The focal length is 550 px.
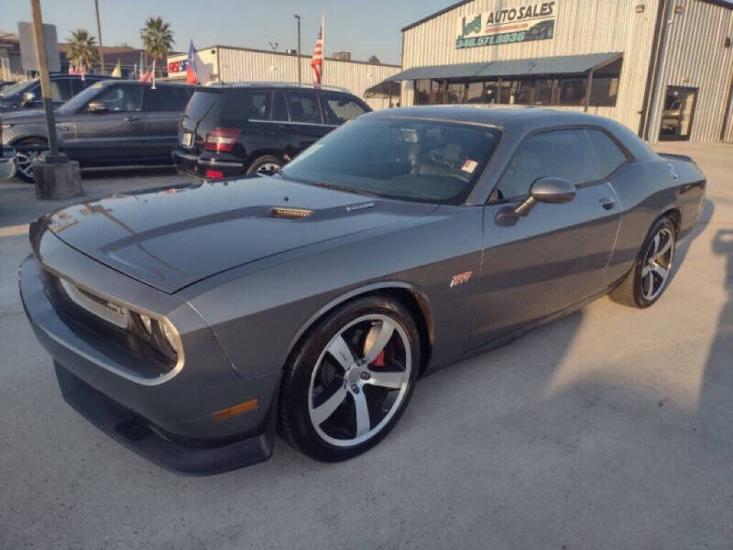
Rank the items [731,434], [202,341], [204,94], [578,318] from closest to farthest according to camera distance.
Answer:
[202,341] → [731,434] → [578,318] → [204,94]

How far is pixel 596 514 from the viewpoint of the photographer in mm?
2252

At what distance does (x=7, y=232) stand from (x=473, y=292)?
5.79 m

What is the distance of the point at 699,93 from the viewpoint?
22250 millimetres

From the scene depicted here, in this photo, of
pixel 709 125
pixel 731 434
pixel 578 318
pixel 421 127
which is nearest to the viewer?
pixel 731 434

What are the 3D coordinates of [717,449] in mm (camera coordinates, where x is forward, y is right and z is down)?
(2695, 1713, 851)

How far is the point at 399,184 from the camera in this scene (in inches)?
123

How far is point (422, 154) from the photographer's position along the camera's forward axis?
3.29 metres

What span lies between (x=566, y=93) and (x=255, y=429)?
2358 cm

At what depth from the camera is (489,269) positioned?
2846mm

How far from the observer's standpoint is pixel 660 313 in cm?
447

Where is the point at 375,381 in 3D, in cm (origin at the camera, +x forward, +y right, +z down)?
(258, 4, 50)

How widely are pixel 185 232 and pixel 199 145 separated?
5490 mm

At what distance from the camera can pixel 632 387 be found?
3.28 m

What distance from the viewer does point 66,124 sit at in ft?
29.7

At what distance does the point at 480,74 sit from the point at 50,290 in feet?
80.6

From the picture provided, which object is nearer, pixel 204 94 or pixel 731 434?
pixel 731 434

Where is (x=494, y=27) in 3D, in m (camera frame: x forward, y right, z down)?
(25.14, 5.81, -11.27)

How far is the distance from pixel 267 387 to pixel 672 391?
2.46 metres

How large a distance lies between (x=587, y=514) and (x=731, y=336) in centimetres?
259

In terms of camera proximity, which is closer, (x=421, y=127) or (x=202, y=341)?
(x=202, y=341)

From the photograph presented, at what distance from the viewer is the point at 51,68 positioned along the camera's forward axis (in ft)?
28.0
